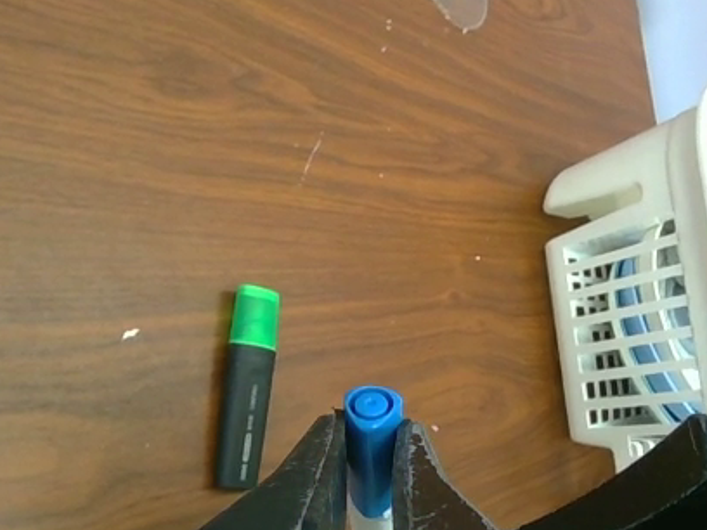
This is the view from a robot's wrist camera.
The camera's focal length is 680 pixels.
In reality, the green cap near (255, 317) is 0.8 in wide.
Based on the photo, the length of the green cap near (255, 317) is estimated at 1.2 in.
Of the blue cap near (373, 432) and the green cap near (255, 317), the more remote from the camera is the green cap.
